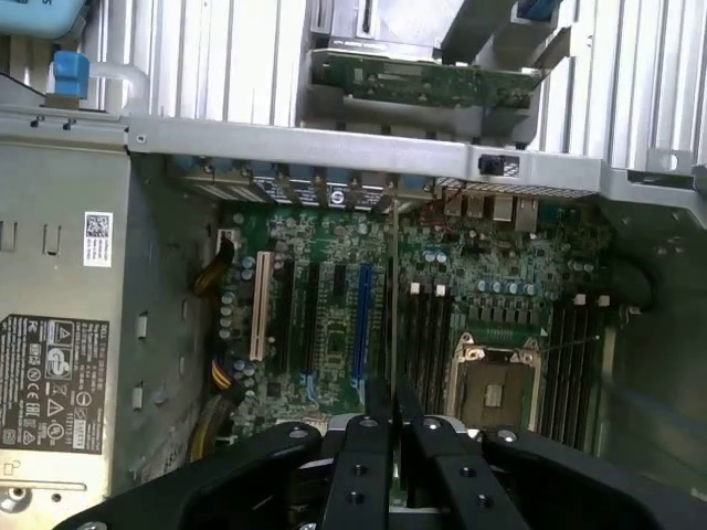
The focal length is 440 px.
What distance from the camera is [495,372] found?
363 mm

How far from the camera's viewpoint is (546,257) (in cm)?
36.3

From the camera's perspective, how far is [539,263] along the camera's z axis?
0.36 m

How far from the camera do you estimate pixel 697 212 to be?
229mm

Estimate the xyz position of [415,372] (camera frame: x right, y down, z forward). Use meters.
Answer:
(0.052, 0.085, 0.359)

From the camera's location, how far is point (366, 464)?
8.9 centimetres

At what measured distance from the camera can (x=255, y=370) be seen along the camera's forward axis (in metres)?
0.36

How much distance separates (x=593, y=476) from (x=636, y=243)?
0.31 metres

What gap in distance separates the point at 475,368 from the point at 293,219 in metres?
0.20

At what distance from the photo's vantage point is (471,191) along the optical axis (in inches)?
11.90

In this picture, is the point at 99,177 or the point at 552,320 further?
the point at 552,320

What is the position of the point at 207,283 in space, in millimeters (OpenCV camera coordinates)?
(-97, 9, 289)

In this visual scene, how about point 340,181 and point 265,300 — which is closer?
point 340,181

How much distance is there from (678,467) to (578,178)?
22.5 cm

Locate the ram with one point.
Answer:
(393, 287)

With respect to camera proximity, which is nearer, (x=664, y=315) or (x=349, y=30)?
(x=664, y=315)

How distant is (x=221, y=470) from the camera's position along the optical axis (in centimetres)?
8.7

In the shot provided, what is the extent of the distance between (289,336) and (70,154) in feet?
0.67
